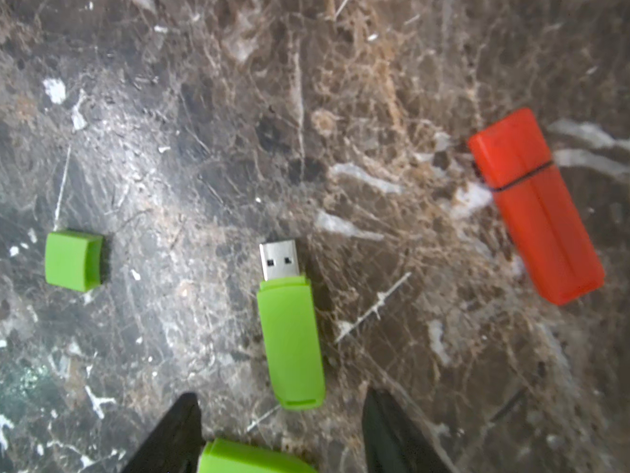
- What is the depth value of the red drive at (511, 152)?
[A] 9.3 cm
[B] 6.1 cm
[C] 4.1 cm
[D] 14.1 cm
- [A] 9.3 cm
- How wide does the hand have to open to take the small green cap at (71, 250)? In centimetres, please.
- 1.9 cm
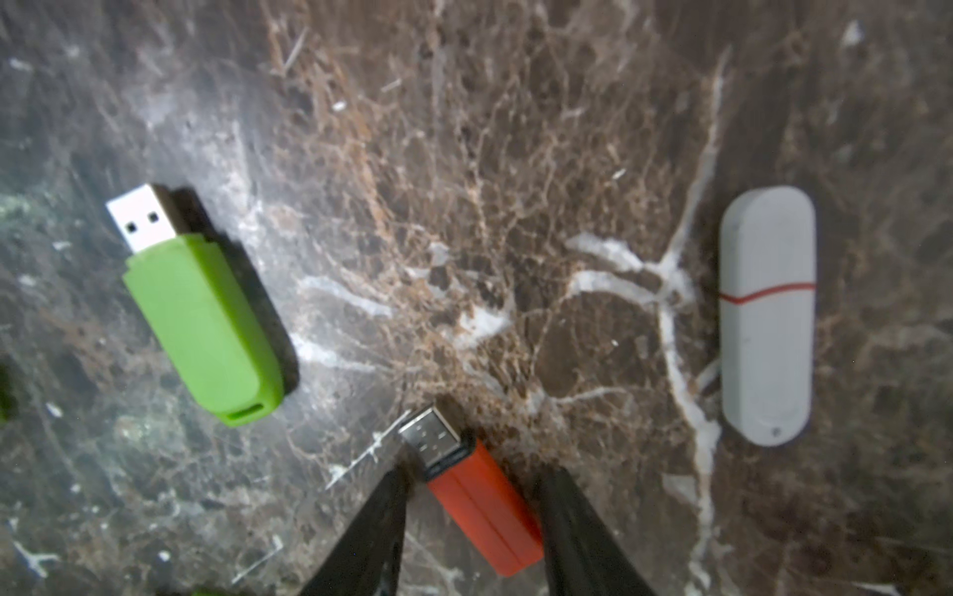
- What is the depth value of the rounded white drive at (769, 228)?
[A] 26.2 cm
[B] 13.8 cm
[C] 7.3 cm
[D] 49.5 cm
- [C] 7.3 cm
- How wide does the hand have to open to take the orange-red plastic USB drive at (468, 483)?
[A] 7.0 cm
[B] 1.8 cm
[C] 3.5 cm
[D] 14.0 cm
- [B] 1.8 cm
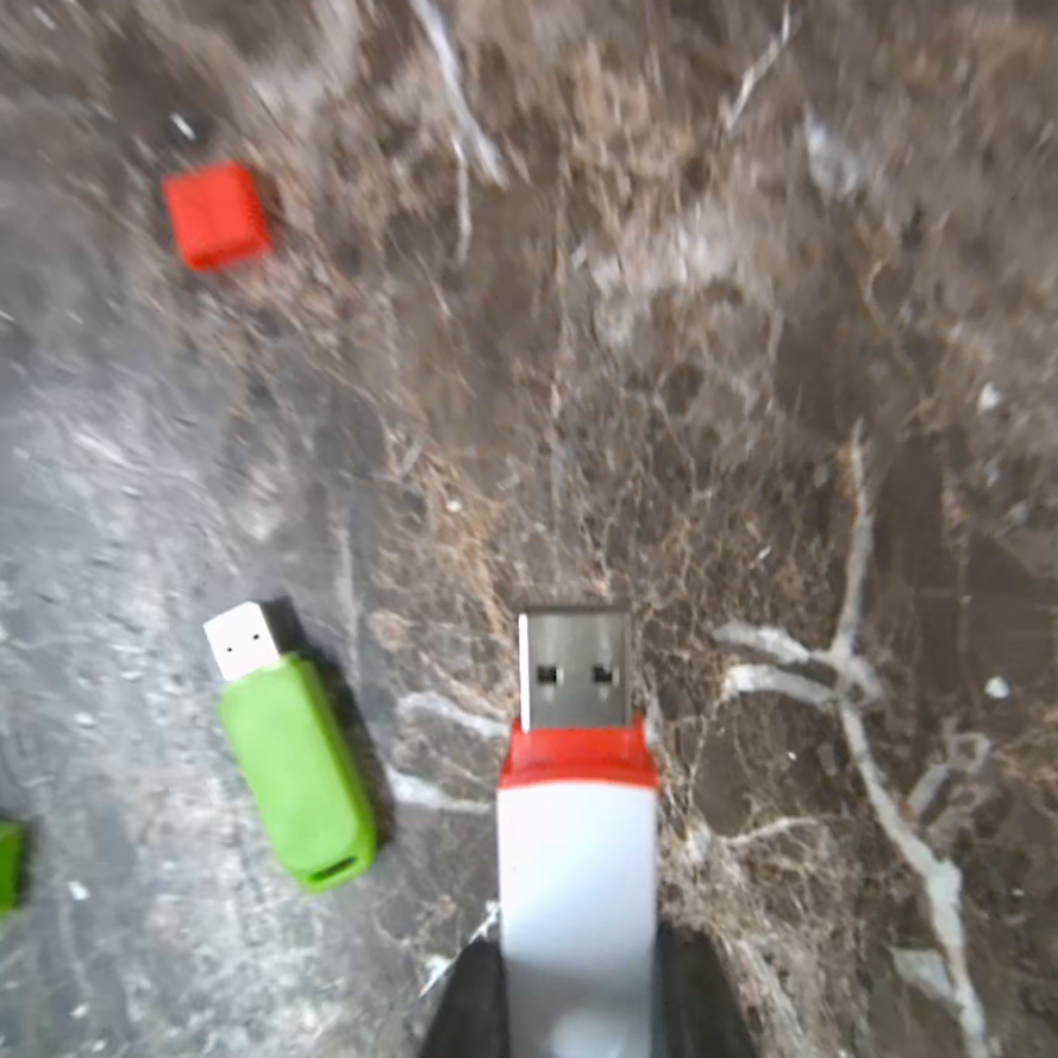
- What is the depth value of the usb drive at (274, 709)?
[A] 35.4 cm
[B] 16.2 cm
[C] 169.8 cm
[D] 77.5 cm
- [B] 16.2 cm
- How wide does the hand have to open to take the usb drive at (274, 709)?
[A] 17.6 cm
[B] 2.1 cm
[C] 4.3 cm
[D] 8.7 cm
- [B] 2.1 cm
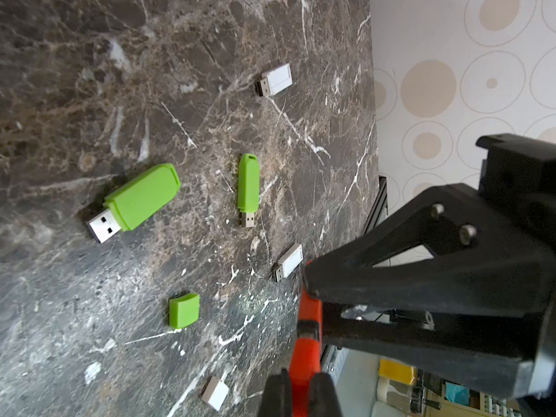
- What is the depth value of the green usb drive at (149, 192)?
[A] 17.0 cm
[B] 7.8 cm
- [A] 17.0 cm
